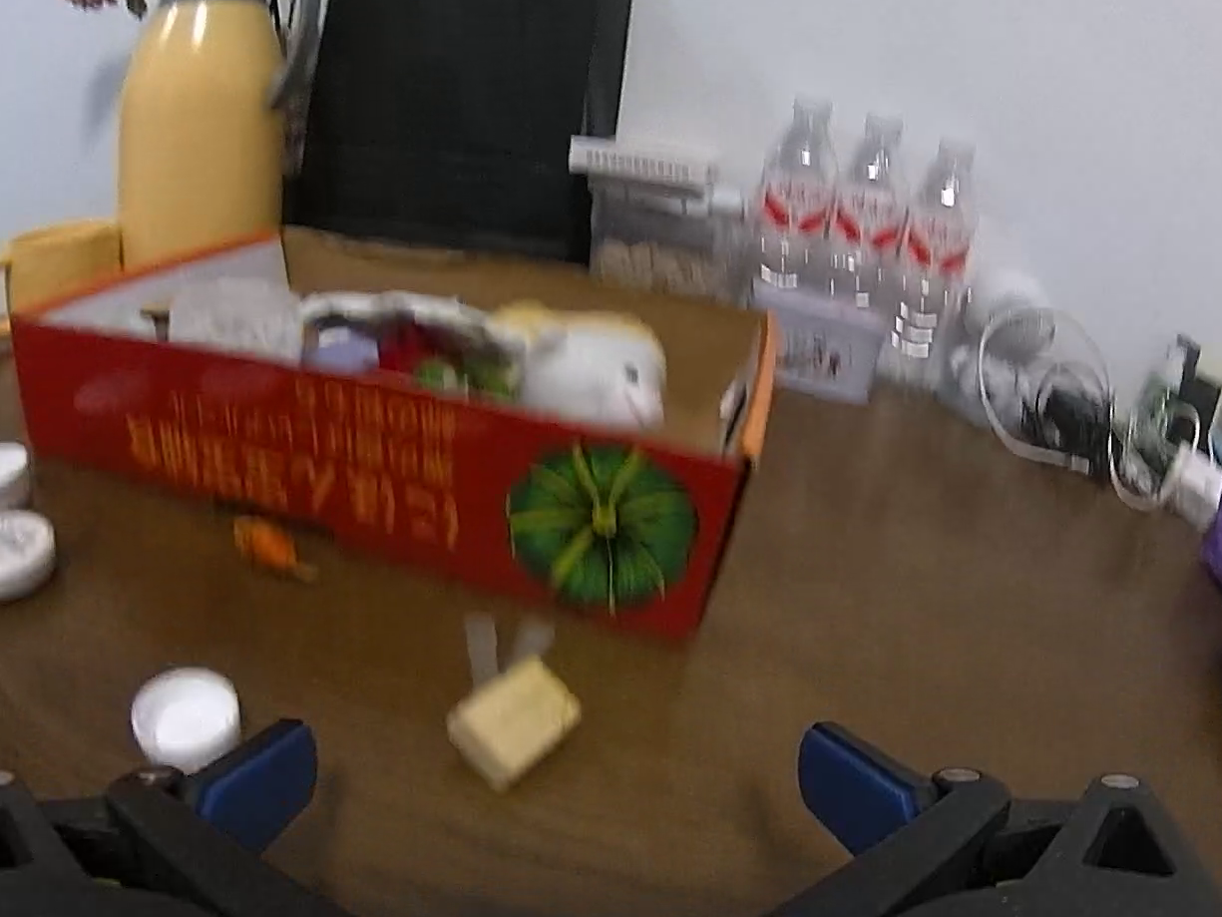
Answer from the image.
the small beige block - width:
0.033m
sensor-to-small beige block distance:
0.186m
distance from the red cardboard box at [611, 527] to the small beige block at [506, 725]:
0.072m
